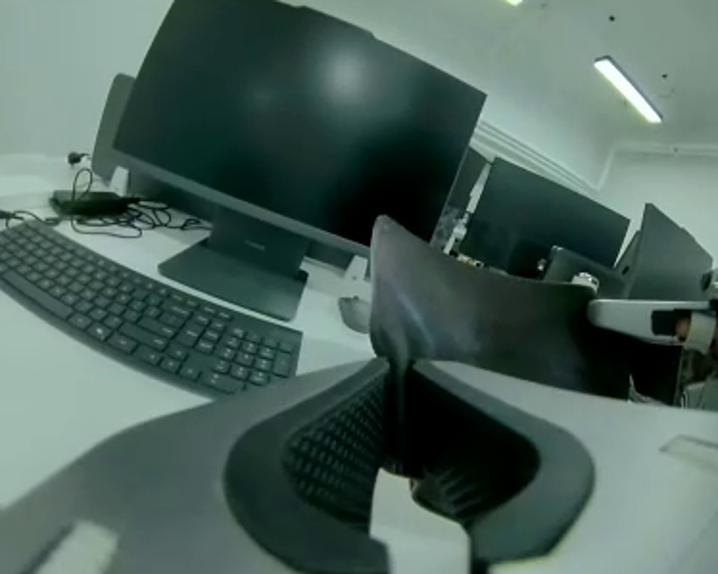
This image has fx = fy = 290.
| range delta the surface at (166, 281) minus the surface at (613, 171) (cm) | -277 |
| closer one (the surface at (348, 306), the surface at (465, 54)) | surface at (348, 306) |
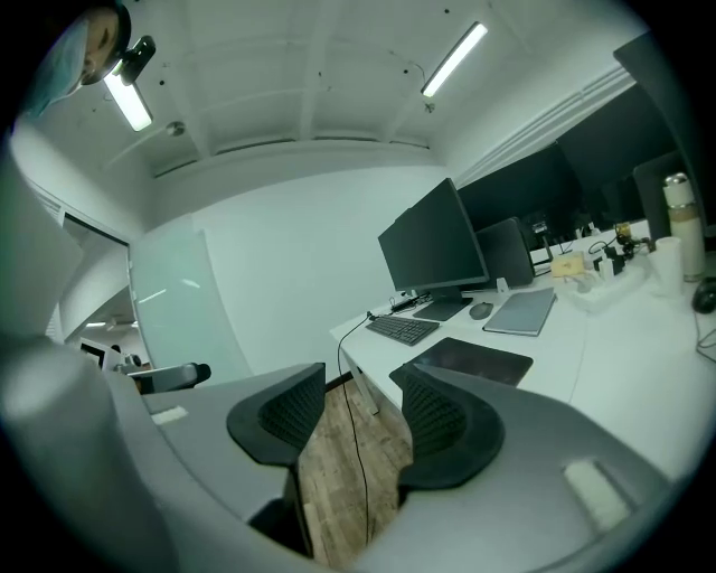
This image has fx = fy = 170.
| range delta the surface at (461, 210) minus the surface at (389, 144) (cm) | -228 |
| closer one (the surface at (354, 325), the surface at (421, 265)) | surface at (421, 265) |
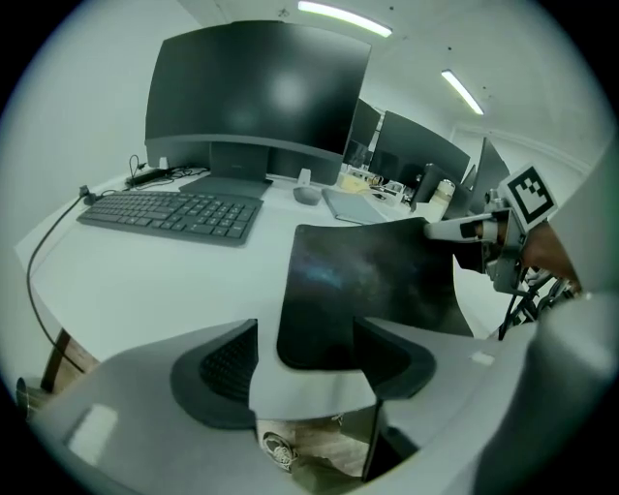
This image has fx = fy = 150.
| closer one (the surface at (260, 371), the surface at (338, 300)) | surface at (260, 371) |
